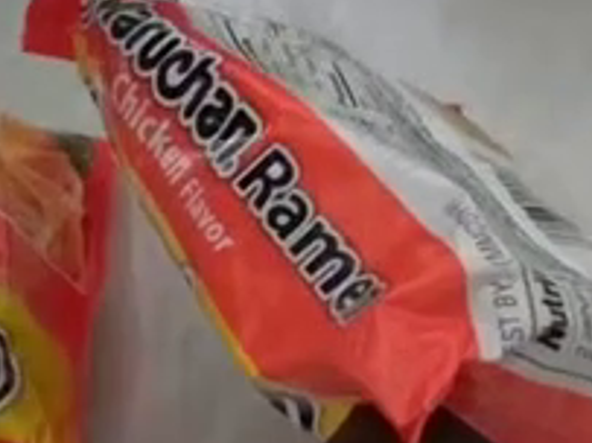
> What's the range from the camera to pixel (368,220)?
about 11.8cm
> From where the camera stands, is the orange-red crinkly packet at (380,255) or pixel (27,310) closer? If something is missing from the image, reply "n/a".
the orange-red crinkly packet at (380,255)
> Depth estimate for pixel (176,74), please.
about 14.3cm
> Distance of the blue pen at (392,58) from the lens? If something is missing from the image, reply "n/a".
n/a
